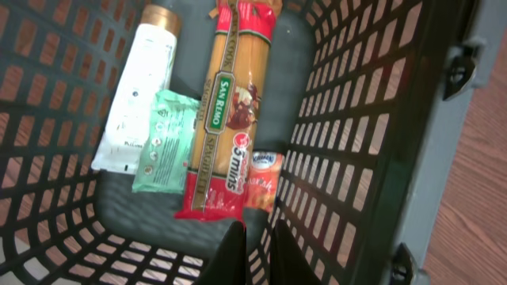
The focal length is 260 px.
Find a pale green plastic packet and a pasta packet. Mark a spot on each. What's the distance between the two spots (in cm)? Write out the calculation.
Pale green plastic packet: at (161, 175), depth ≈ 32.1 cm
Pasta packet: at (227, 115), depth ≈ 32.1 cm
Gap across the image ≈ 11.2 cm
Depth gap = 32.1 - 32.1 = 0.0 cm
Distance = sqrt(gap across the image^2 + depth gap^2) = sqrt(11.2^2 + 0.0^2) = 11.2 cm
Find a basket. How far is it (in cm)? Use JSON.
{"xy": [352, 119], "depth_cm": 19.9}
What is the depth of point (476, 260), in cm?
41.0
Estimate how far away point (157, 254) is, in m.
0.323
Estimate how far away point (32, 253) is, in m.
0.240
